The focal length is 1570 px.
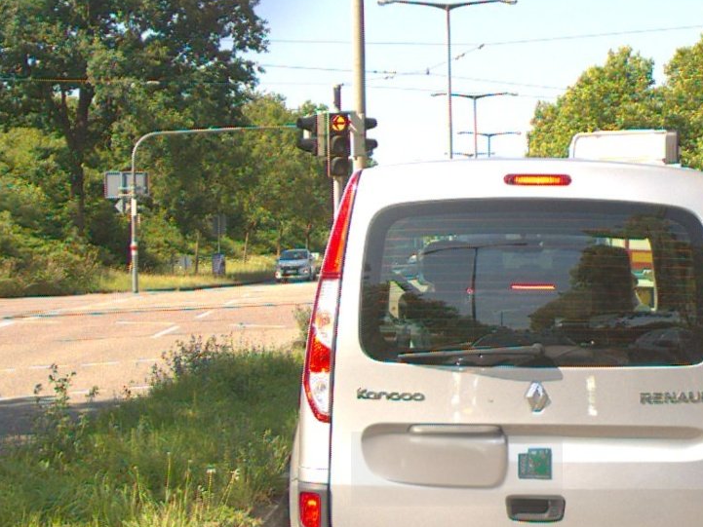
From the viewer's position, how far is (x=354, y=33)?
23962 millimetres

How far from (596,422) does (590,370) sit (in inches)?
11.9

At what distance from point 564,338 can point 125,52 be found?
65.8 m

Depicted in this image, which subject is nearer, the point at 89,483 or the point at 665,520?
the point at 665,520

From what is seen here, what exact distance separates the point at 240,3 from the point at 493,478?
7117 centimetres

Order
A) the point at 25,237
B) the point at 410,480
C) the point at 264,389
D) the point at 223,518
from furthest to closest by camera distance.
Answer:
the point at 25,237 > the point at 264,389 > the point at 223,518 > the point at 410,480

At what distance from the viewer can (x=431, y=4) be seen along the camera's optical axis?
59.7 m

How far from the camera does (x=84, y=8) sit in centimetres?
6945

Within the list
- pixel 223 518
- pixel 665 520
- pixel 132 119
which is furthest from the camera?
pixel 132 119

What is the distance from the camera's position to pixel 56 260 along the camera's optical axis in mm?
58020

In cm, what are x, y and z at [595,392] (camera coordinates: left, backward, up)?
(-82, -528, -42)

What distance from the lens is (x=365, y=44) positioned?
2404 cm

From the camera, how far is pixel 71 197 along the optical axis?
2949 inches

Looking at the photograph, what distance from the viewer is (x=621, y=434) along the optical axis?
5.30m

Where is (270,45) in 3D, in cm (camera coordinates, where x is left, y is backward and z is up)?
(381, -7549, 991)

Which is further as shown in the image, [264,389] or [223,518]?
[264,389]

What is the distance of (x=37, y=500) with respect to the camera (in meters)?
7.28

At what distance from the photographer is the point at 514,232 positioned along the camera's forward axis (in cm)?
755

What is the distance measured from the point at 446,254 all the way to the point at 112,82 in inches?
2438

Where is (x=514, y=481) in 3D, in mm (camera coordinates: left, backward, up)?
(-574, -5539, -735)

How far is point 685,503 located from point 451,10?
2181 inches

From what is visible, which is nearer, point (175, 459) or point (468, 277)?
point (468, 277)

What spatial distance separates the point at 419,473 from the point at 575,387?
604 mm
